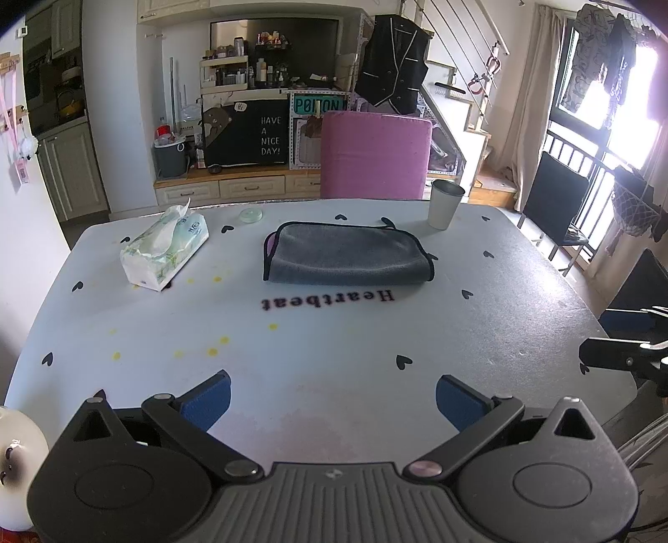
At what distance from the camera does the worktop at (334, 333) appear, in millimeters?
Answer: I'd say 467 mm.
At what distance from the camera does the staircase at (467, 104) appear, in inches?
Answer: The staircase at (467, 104) sits about 74.2 in away.
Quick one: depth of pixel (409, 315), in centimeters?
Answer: Roughly 50.6 cm.
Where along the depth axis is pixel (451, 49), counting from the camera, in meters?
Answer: Maybe 1.544 m.
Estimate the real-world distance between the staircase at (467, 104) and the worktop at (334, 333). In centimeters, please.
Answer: My estimate is 237.1 cm.
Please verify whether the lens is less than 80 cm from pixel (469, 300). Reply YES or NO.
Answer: YES.
